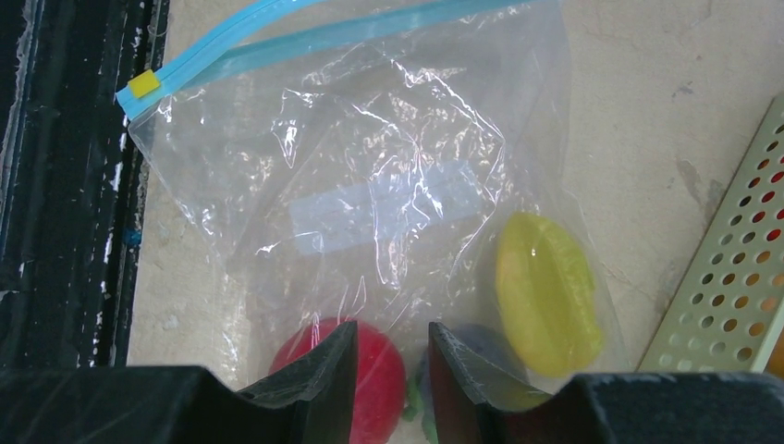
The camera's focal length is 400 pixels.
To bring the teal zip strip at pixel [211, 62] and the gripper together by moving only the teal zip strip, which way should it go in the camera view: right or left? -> right
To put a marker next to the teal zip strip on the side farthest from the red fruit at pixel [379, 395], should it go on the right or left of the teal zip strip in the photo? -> left
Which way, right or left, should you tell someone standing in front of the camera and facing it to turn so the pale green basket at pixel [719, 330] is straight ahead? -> left
